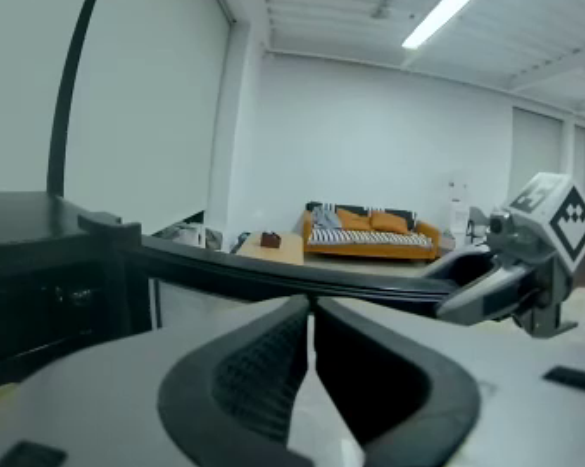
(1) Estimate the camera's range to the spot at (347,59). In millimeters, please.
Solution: The estimated depth of the spot at (347,59) from the camera is 3071 millimeters.
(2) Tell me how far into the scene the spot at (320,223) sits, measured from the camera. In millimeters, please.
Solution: The camera sees the spot at (320,223) at a depth of 3412 millimeters.
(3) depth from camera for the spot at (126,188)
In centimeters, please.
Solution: The spot at (126,188) lies at roughly 127.6 centimeters from the camera.
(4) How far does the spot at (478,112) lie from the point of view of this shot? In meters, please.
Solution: The spot at (478,112) appears at a camera distance of 3.328 meters.
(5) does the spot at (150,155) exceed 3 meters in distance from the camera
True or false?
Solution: false
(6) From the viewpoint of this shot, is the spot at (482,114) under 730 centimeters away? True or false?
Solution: true
